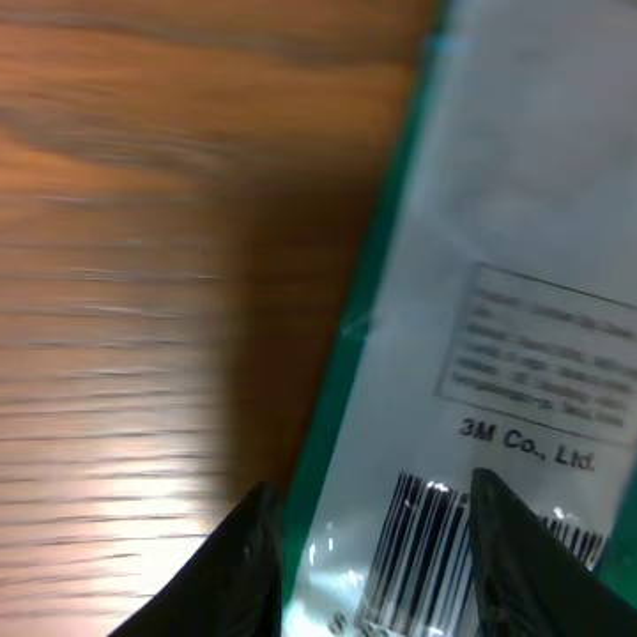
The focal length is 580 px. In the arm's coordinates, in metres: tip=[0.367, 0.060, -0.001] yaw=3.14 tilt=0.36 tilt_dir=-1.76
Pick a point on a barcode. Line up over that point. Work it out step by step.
Barcode: pixel (418, 521)
Going straight down, the gripper lands at: (360, 518)
Offset right in the picture ~ 0.010 m
Offset up in the picture ~ -0.001 m
Picture right, in the arm's axes = (cos(yaw), sin(yaw)) = (cos(3.14), sin(3.14)) = (-1.000, 0.002)
Picture up, in the arm's axes = (-sin(yaw), cos(yaw)) = (-0.002, -1.000)
Move = offset right * picture right + offset up * picture up = 0.010 * (-1.000, 0.002) + (-0.001) * (-0.002, -1.000) = (-0.010, 0.001) m
Target = tip + move = (0.367, 0.060) + (-0.010, 0.001) = (0.357, 0.061) m
Distance to move = sqrt((-0.010)**2 + 0.001**2) = 0.010 m
Lined up before the move (within 0.02 m)? 0.010 < 0.02, so yes
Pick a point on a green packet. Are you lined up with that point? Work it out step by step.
Green packet: pixel (579, 266)
Going straight down, the gripper lands at: (360, 518)
Offset right in the picture ~ 0.036 m
Offset up in the picture ~ 0.043 m
Picture right, in the arm's axes = (cos(yaw), sin(yaw)) = (cos(3.14), sin(3.14)) = (-1.000, 0.002)
Picture up, in the arm's axes = (-sin(yaw), cos(yaw)) = (-0.002, -1.000)
Move = offset right * picture right + offset up * picture up = 0.036 * (-1.000, 0.002) + 0.043 * (-0.002, -1.000) = (-0.036, -0.043) m
Target = tip + move = (0.367, 0.060) + (-0.036, -0.043) = (0.331, 0.017) m
Distance to move = sqrt((-0.036)**2 + (-0.043)**2) = 0.056 m
Lined up (within 0.02 m)? 0.056 >= 0.02, so no
